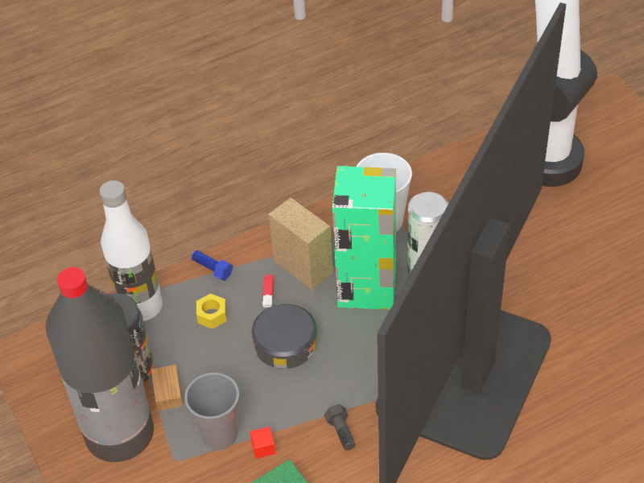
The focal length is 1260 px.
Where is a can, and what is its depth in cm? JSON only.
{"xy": [284, 336], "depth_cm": 162.2}
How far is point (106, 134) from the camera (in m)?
3.009
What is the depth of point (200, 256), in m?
1.735
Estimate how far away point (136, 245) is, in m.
1.585
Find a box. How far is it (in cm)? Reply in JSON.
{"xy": [365, 237], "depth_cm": 157.4}
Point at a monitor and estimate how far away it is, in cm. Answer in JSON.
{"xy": [471, 293], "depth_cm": 143.7}
